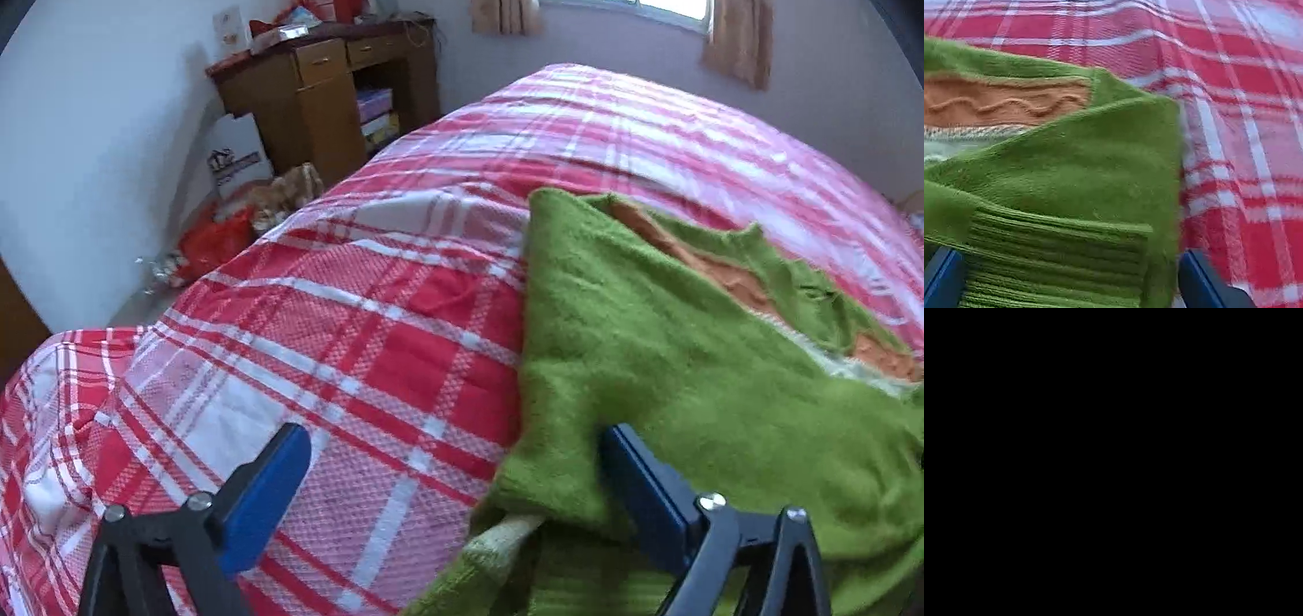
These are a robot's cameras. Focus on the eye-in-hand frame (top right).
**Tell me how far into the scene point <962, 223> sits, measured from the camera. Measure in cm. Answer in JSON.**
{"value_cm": 10.3}

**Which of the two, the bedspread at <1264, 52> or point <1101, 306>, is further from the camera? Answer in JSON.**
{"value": "bedspread at <1264, 52>"}

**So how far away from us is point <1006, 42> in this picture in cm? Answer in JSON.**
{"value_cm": 19.6}

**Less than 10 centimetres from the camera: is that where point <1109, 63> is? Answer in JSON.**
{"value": false}

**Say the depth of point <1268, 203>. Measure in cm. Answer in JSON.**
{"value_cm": 14.7}

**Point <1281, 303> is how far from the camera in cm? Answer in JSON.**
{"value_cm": 11.6}

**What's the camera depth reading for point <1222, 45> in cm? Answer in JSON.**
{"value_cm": 22.9}

